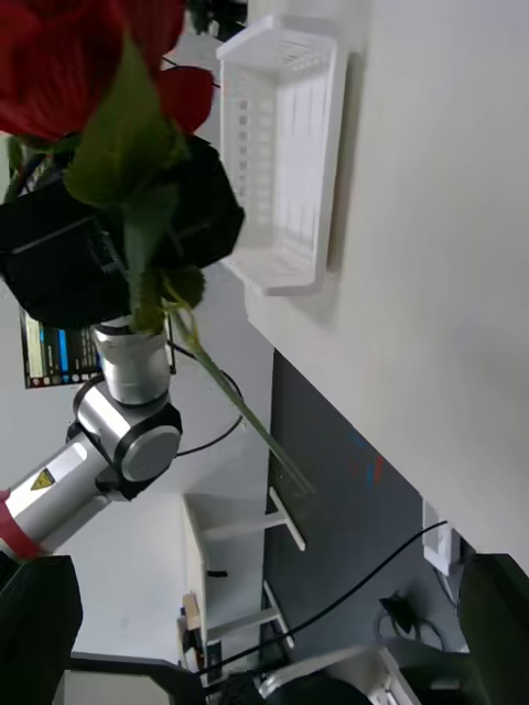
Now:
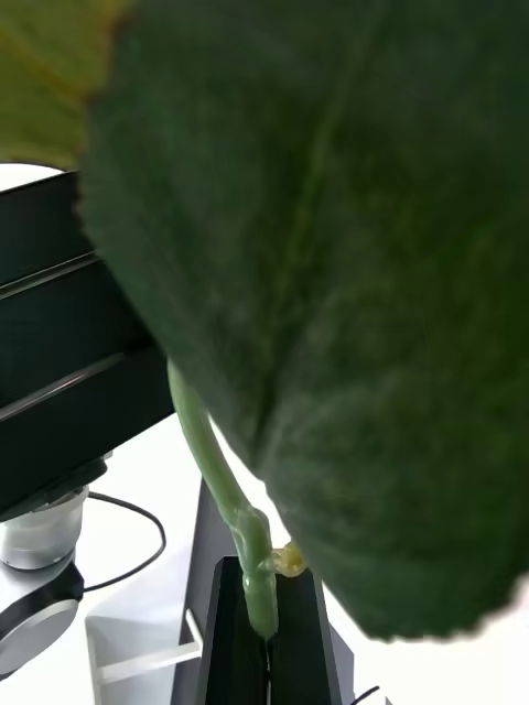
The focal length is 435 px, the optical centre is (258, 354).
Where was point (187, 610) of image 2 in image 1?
[271, 488]
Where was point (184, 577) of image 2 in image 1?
[265, 460]
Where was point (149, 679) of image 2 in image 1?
[243, 541]
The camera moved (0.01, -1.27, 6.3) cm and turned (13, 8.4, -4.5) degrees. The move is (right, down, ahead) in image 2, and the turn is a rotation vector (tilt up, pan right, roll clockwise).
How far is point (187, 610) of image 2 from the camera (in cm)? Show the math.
Same point in image 1: (271, 488)
Lens distortion: small
Without the rotation = (271, 488) rotated by (-13, -8.4, 4.5) degrees = (189, 606)
Parallax in y = 606 - 610 = -4 px, too small to triangulate
Depth by eye ~ 302.8 cm
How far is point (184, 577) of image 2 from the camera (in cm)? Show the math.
Same point in image 1: (265, 460)
Lens distortion: small
Without the rotation = (265, 460) rotated by (-13, -8.4, 4.5) degrees = (185, 572)
Parallax in y = 572 - 577 = -5 px, too small to triangulate
Depth by eye ~ 301.4 cm
